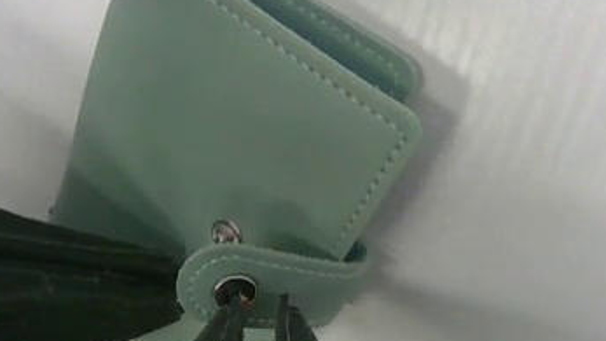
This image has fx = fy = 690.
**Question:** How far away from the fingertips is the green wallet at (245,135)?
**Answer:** 0.040 m

